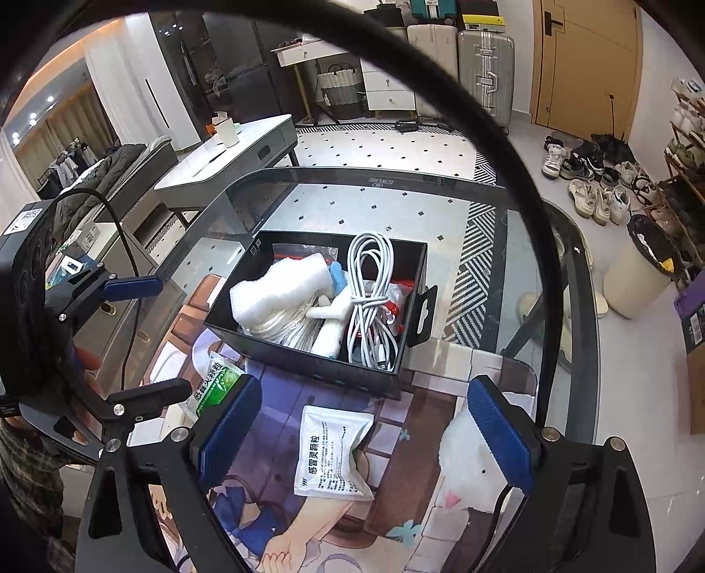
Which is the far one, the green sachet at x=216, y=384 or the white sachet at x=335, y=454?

The green sachet is deeper.

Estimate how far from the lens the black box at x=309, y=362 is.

That's 196 mm.

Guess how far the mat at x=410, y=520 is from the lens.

That's 166 mm.

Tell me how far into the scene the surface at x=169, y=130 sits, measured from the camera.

Close to 2106 mm.

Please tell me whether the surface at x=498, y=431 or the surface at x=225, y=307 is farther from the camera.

the surface at x=225, y=307

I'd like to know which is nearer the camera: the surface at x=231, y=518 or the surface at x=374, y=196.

The surface at x=231, y=518 is closest.

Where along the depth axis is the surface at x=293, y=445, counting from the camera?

About 214 mm.

